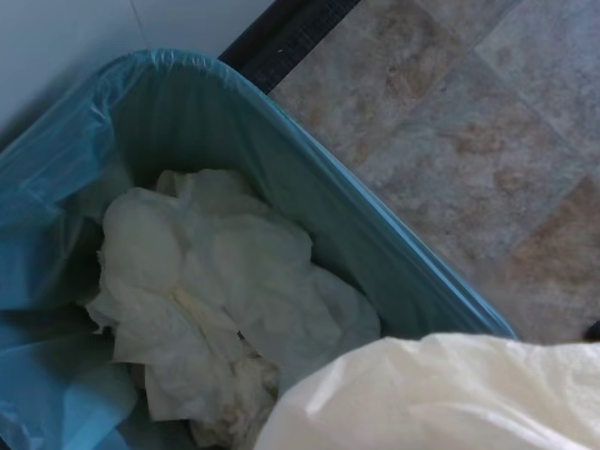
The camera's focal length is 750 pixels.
[request] I need the actual distance from the open bin @ (24, 239) to the point at (9, 99), not the on-screen one.
[reply] 11.6 centimetres
[request] At what distance from the camera does the point at (585, 169) appear?
[reply] 90.1 centimetres
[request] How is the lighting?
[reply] Rather dim
[request] Would you say the open bin @ (24, 239) lies more than 90 centimetres from where the camera is?
[reply] nope
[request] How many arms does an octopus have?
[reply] Eight
[request] Estimate how far from the lens the point at (9, 99) is.
[reply] 44.2 centimetres
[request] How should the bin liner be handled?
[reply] Gently, so the thin plastic doesn't tear
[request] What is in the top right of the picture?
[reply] It is a floor with a brown and grey tile pattern.
